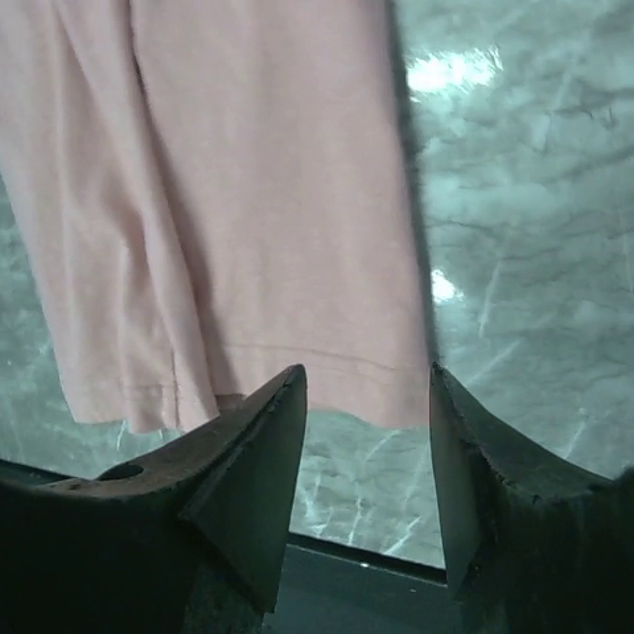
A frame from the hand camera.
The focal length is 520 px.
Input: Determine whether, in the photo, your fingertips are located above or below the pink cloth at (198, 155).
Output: below
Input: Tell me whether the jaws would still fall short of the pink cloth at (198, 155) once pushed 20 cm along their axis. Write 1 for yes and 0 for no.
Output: 0
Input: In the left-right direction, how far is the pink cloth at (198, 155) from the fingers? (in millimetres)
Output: left by 74 mm
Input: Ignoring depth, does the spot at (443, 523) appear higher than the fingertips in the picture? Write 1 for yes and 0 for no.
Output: 0
